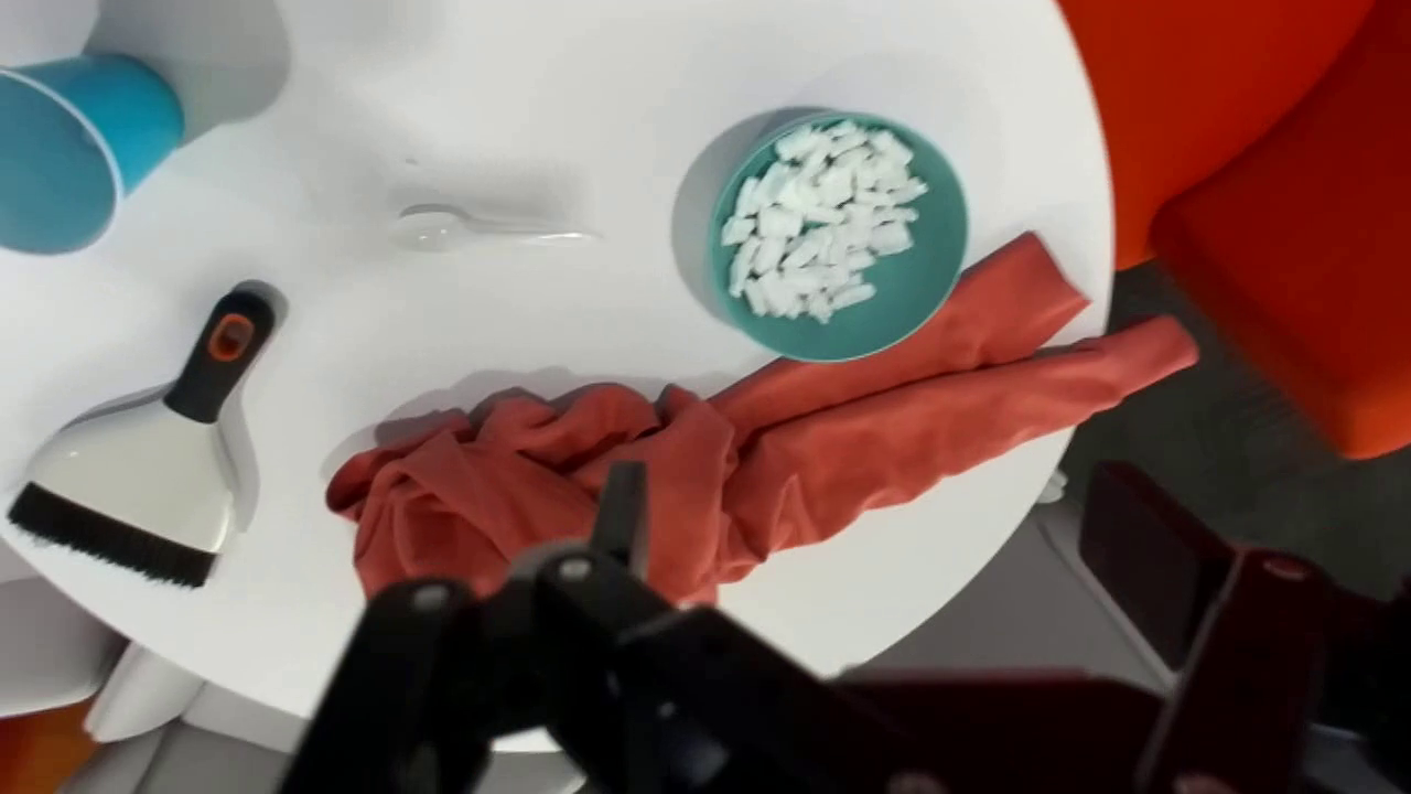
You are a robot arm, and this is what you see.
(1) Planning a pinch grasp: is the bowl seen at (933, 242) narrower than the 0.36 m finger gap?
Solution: yes
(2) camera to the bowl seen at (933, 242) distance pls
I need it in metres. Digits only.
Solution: 0.56
